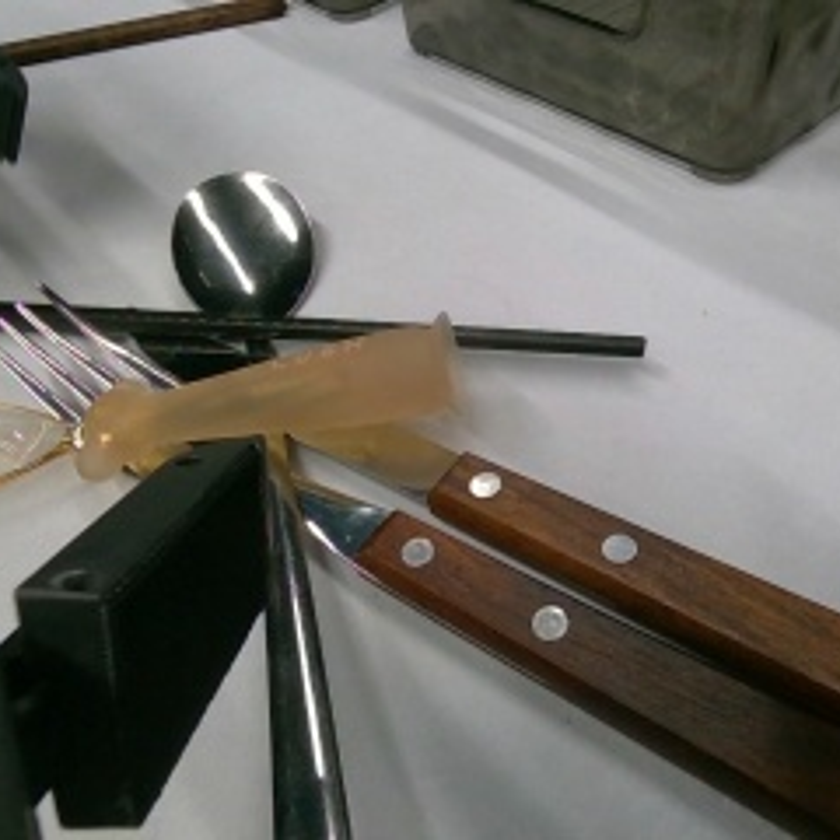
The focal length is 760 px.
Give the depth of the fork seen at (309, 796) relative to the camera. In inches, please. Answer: 4.4 inches or so.
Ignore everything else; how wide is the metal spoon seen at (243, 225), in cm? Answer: About 3.6 centimetres across.
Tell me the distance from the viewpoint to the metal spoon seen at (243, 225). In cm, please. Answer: 19.9 centimetres.
